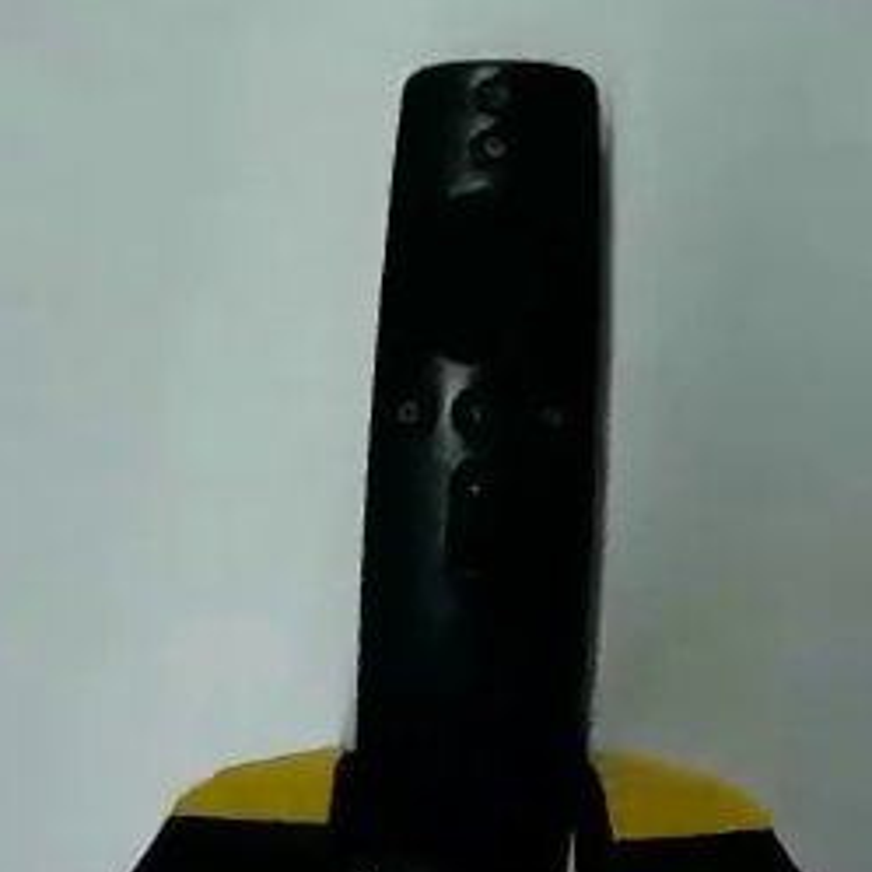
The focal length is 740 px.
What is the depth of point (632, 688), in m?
0.123
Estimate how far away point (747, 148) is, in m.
0.139
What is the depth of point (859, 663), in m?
0.122
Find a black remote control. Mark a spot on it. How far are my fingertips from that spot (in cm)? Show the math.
Where the fingertips would meet: pixel (460, 669), depth ≈ 12.4 cm
Black remote control: pixel (464, 786), depth ≈ 9.8 cm
Forward = object depth − fingertip depth = 9.8 − 12.4 = -2.6 cm
Right of the fingertips ≈ 0.1 cm
Down from the fingertips ≈ 0.9 cm
Total distance = √(forward² + right² + down²) = √((-2.6)² + 0.1² + 0.9²) = 2.8 cm
